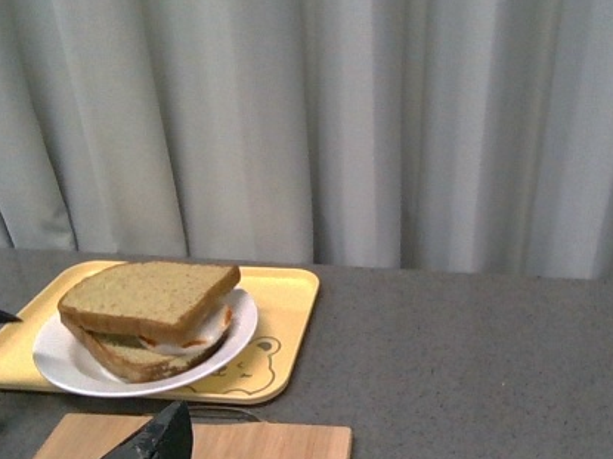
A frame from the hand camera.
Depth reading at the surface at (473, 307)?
63.5cm
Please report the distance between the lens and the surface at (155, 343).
52.7cm
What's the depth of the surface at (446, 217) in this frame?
70.7cm
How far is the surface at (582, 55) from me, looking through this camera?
60.5cm
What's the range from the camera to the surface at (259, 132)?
67.4cm
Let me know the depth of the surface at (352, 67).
64.0cm
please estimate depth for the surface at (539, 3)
60.7cm
